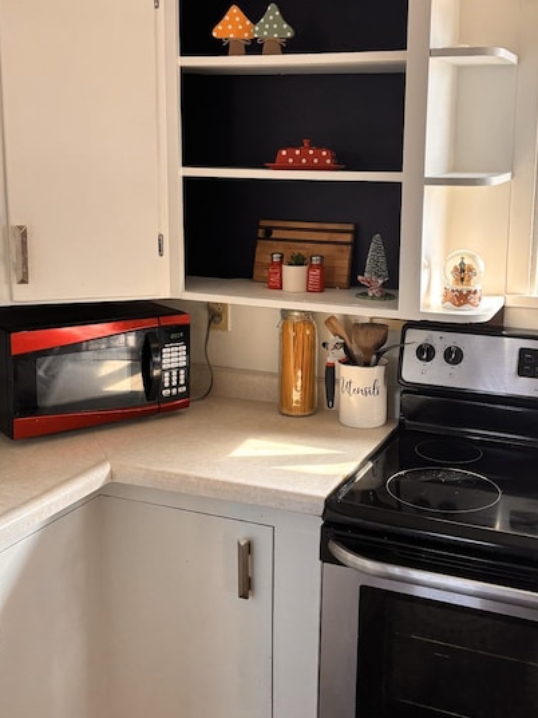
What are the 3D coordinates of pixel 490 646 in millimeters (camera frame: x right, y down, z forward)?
(403, 519, 1582)

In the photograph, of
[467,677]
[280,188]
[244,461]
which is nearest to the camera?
[467,677]

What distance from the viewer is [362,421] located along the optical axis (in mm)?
2142

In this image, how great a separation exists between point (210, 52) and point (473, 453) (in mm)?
1233

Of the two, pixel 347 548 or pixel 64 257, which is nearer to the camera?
pixel 347 548

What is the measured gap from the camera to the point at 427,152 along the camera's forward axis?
72.2 inches

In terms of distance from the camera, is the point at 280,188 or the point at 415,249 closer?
the point at 415,249

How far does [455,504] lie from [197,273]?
1059 millimetres

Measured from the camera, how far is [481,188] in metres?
2.10

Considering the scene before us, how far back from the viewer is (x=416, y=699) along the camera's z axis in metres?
1.66

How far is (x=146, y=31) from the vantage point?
1973 millimetres

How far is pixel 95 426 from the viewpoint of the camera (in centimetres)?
212

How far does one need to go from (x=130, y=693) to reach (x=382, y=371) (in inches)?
37.6

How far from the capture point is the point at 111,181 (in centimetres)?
202

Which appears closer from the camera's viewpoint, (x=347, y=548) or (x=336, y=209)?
(x=347, y=548)

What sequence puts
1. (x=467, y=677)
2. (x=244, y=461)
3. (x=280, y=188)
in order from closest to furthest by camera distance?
(x=467, y=677), (x=244, y=461), (x=280, y=188)

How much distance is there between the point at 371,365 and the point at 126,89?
876mm

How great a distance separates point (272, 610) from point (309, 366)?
2.07 ft

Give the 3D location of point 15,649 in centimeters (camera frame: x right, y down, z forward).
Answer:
(-50, 57, 179)

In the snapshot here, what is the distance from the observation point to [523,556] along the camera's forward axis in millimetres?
1528

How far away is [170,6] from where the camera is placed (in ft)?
6.53

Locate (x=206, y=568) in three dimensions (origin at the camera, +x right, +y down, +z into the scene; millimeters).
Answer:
(-133, 451, 1910)

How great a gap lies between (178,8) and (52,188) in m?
0.52
